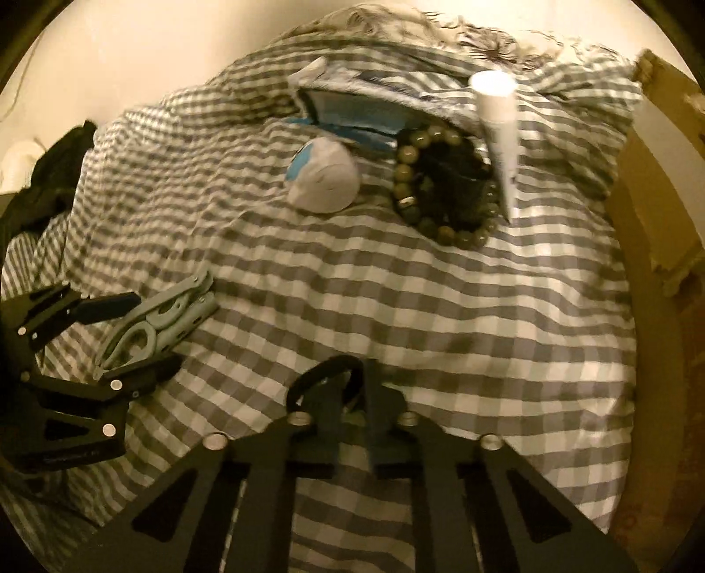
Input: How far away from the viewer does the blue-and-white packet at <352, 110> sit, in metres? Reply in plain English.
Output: Relative to the camera, the blue-and-white packet at <352, 110> sits at a depth of 0.128 m.
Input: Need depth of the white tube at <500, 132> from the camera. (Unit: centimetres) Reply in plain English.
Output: The white tube at <500, 132> is at a depth of 8.3 cm.
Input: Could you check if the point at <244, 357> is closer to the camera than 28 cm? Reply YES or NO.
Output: YES
